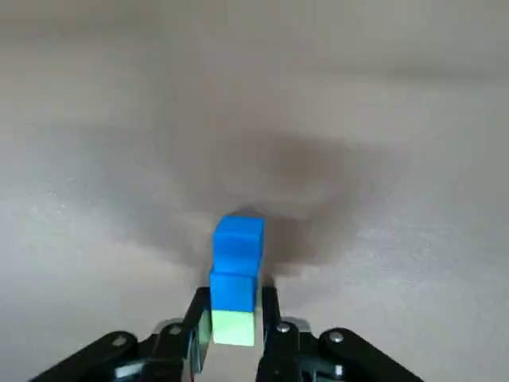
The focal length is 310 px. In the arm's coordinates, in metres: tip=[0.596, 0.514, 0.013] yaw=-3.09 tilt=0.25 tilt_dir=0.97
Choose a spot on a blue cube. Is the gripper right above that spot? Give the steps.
Blue cube: at (237, 255)
Going straight down, the gripper lands at: (238, 300)
Error right in the image ≈ 0.004 m
Error up in the image ≈ 0.036 m
Image right, in the arm's axes = (cos(yaw), sin(yaw)) = (cos(-3.09), sin(-3.09)) = (-0.999, -0.052)
Image up, in the arm's axes = (-sin(yaw), cos(yaw)) = (0.052, -0.999)
Move = error right × image right + error up × image up = 0.004 × (-0.999, -0.052) + 0.036 × (0.052, -0.999) = (-0.002, -0.036) m
Target = tip + move = (0.596, 0.514) + (-0.002, -0.036) = (0.594, 0.478) m
Length of the move = √((-0.002)² + (-0.036)²) = 0.036 m
Lined up (within 0.02 m)? 0.036 ≥ 0.02, so no
